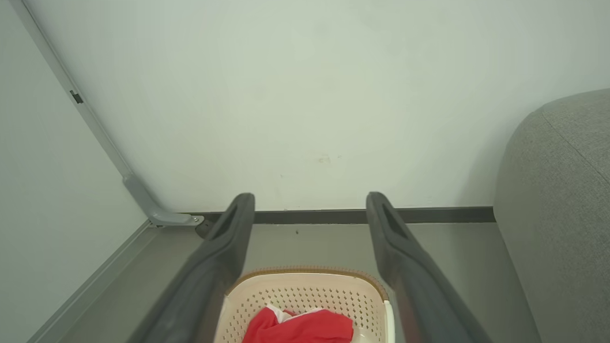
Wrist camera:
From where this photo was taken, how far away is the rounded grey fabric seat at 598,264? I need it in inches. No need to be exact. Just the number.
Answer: 9
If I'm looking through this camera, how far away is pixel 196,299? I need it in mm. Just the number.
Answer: 68
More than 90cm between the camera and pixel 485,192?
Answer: No
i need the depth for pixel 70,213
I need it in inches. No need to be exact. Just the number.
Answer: 29
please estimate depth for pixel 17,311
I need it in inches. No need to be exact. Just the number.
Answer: 24
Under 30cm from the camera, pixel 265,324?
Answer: No
